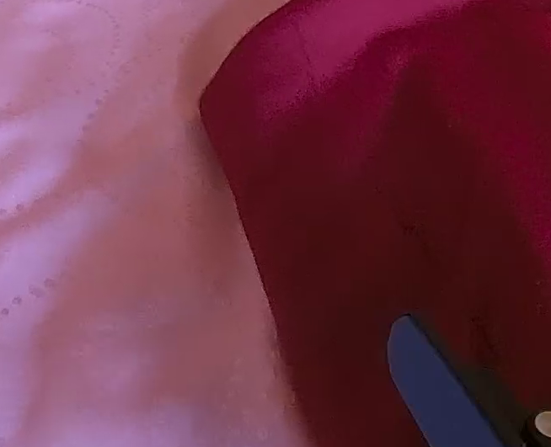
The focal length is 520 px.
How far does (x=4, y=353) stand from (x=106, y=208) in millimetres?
85

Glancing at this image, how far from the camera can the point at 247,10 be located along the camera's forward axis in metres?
0.37

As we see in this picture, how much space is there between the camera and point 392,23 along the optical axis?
292mm

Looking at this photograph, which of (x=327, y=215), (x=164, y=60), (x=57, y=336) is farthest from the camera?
(x=164, y=60)

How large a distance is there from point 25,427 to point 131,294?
0.07 metres

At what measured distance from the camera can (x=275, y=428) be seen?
0.597 ft

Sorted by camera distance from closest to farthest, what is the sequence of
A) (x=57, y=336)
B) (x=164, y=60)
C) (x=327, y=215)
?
(x=57, y=336), (x=327, y=215), (x=164, y=60)

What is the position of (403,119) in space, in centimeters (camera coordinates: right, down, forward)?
(6.5, -5.0, 25.2)

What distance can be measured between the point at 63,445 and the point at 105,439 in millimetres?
16

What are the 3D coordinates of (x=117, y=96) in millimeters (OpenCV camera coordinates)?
(-92, -74, 290)

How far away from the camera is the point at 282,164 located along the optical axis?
9.89 inches

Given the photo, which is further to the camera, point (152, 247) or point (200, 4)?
point (200, 4)

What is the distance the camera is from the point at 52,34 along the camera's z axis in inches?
12.95

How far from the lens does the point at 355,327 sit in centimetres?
20.5

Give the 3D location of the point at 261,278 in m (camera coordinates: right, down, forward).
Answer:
(-0.006, 0.023, 0.223)

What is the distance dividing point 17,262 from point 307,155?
145 mm

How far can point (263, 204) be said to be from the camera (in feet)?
0.79

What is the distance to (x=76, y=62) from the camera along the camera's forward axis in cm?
30.8

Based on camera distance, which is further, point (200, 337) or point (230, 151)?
point (230, 151)

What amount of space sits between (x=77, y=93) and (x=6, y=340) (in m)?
0.16

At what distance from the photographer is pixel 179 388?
186 mm

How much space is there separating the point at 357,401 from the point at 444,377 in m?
0.10

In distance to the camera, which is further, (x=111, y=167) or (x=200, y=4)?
(x=200, y=4)
